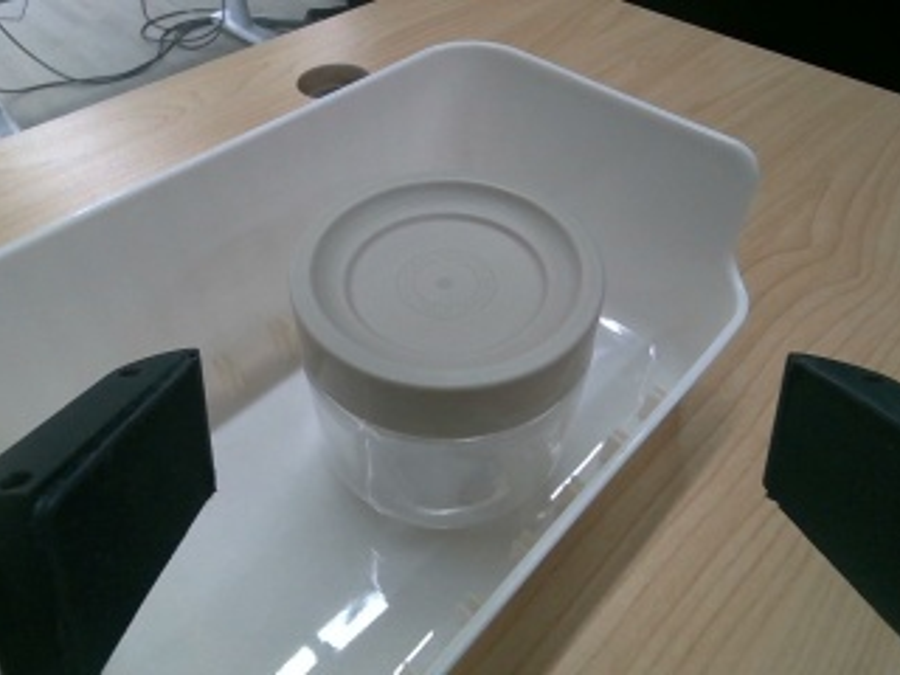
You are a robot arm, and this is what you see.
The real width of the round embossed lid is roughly 3in.
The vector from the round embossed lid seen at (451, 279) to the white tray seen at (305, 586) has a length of 4in.
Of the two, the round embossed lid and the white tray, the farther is the white tray.
